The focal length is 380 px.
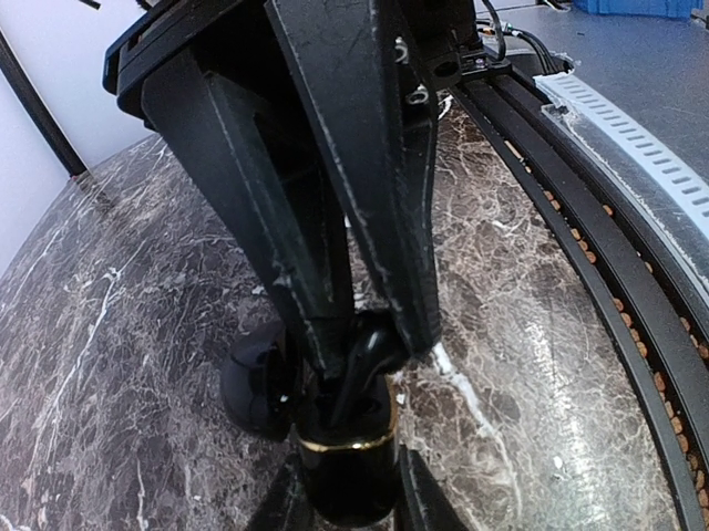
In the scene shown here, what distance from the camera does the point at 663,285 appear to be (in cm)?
14.8

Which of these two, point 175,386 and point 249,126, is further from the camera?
point 175,386

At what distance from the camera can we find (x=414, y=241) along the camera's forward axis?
0.230 ft

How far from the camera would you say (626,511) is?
3.57 inches

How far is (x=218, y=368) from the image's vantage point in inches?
7.72

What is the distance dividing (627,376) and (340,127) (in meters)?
0.151

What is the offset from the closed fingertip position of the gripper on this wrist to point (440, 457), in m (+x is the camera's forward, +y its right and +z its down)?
(0.040, 0.035, 0.020)

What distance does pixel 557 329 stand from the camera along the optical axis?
0.495 feet

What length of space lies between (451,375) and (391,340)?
0.094 meters

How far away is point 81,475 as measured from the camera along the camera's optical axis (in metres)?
0.168

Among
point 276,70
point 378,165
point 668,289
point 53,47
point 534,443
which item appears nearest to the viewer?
point 378,165

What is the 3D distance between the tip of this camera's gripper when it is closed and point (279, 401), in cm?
3.4

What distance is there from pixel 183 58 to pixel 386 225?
5.6cm

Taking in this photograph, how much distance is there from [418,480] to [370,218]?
0.190 ft

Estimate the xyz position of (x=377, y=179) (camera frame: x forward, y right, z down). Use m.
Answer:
(0.064, 0.005, -0.015)

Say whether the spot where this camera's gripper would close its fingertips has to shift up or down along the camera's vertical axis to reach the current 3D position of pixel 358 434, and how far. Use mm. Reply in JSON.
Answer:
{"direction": "up", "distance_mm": 21}

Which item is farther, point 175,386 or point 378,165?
point 175,386

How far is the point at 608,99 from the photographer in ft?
0.831

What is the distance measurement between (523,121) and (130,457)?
0.359m

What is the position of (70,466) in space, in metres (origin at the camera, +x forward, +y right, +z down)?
(0.174, -0.174, 0.126)

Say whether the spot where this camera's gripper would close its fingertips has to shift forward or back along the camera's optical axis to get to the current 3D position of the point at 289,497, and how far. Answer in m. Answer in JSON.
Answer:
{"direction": "back", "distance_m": 0.021}

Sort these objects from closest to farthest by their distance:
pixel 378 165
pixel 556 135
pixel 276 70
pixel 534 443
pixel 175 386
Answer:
pixel 378 165, pixel 276 70, pixel 534 443, pixel 175 386, pixel 556 135

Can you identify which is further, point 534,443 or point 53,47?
point 53,47

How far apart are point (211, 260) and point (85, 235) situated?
260mm

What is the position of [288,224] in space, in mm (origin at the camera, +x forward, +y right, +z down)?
(74, -11, -8)

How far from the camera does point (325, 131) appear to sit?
6.4 cm

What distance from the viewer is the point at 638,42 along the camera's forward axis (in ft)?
1.062
